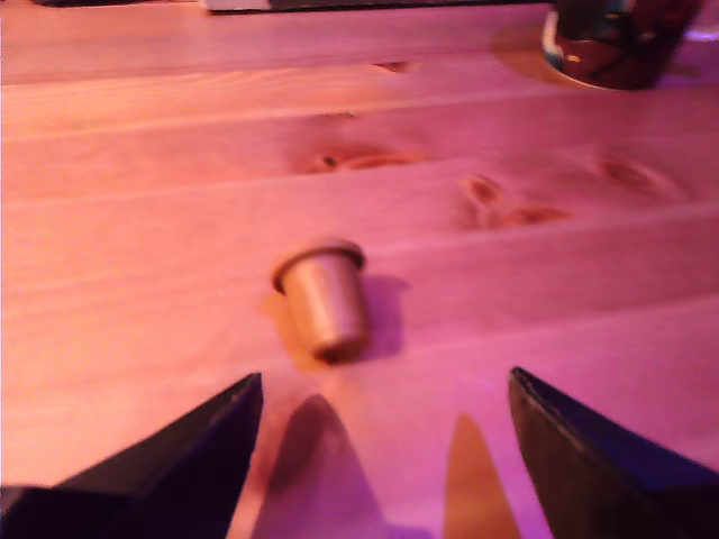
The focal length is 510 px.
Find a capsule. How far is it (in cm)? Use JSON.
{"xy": [322, 298], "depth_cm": 14.7}
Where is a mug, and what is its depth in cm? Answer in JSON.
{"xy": [612, 44], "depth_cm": 26.0}
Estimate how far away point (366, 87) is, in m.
0.270
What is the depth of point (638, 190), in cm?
22.2
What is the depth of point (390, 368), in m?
0.158
